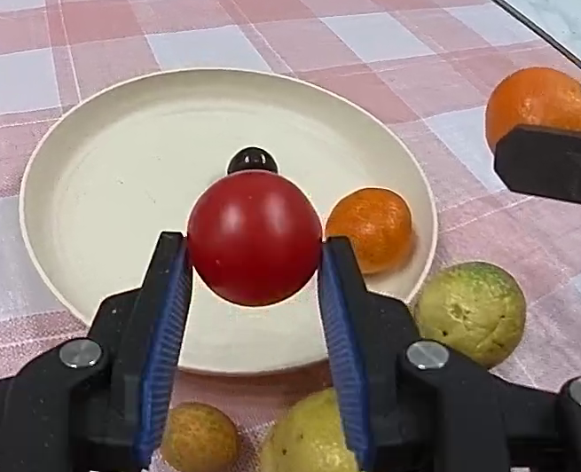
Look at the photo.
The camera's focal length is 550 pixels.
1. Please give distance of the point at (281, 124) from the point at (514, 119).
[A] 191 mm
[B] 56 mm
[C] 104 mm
[A] 191 mm
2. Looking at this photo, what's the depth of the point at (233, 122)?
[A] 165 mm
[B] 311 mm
[B] 311 mm
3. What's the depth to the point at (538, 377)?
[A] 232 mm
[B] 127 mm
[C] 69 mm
[A] 232 mm
